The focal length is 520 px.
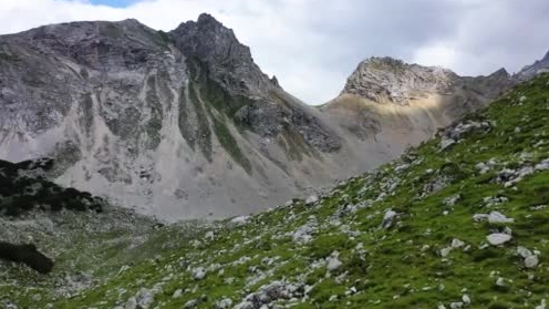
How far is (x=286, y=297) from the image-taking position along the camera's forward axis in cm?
2077

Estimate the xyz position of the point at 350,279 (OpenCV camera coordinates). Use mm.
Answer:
(2963, 4892, 20534)

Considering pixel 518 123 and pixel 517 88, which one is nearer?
pixel 518 123

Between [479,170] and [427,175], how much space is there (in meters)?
3.52

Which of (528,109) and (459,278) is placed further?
(528,109)

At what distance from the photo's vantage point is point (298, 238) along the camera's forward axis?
30405 mm

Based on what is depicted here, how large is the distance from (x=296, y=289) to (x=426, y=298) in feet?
20.0

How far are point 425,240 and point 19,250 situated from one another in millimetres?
50746

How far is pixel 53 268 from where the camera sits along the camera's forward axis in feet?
201

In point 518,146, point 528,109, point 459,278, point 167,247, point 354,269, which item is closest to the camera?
point 459,278

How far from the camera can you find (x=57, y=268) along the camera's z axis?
62159 mm

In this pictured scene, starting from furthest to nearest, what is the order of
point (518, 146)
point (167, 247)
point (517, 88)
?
point (167, 247)
point (517, 88)
point (518, 146)

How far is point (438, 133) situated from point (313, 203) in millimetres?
12185

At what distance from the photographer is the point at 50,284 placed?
54379 mm

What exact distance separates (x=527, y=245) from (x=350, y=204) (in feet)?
54.1

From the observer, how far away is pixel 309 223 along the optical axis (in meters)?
33.6

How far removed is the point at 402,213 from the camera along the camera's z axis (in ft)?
86.0

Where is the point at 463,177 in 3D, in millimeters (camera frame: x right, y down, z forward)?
(9985, 1233, 27878)

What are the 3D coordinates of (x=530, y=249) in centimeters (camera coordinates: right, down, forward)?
(849, 316, 1748)

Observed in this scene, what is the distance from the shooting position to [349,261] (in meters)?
21.9

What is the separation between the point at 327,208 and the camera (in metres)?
35.9

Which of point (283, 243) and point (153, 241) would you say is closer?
point (283, 243)

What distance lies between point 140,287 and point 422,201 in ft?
60.8
